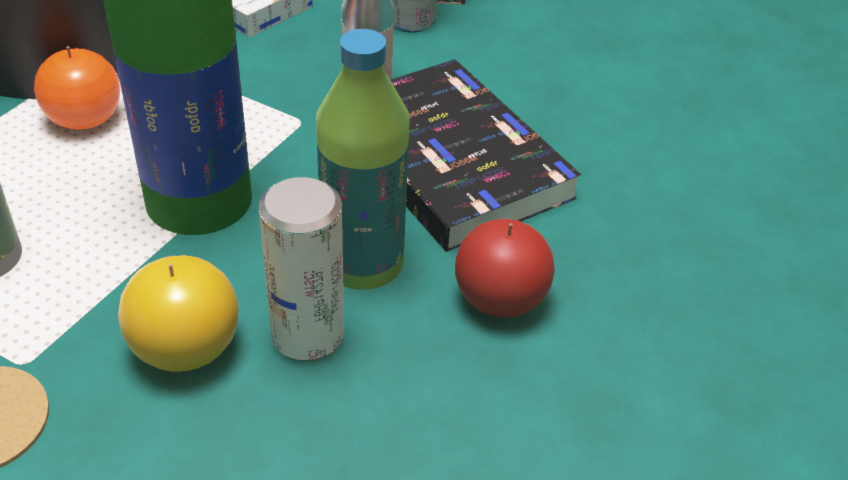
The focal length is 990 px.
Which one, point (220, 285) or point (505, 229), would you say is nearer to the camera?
point (220, 285)

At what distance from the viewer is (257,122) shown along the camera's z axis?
0.909 meters

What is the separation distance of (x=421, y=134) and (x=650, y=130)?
224mm

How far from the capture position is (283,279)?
2.138 ft

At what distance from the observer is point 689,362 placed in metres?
0.727

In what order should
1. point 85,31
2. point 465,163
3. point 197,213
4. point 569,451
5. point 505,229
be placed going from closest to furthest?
1. point 569,451
2. point 505,229
3. point 197,213
4. point 465,163
5. point 85,31

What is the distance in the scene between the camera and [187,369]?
680 millimetres

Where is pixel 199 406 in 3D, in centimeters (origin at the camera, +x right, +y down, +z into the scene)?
(-15.4, 11.4, 67.9)

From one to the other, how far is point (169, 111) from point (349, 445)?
0.271 metres

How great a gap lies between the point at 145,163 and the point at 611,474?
413 millimetres

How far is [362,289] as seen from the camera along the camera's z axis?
765 millimetres

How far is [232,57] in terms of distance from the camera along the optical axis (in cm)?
72.1

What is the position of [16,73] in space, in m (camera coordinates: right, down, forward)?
(-0.369, -0.151, 0.899)

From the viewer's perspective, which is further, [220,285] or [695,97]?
[695,97]

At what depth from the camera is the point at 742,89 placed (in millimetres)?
982

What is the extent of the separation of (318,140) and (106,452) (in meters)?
0.252

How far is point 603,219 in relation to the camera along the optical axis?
835 millimetres
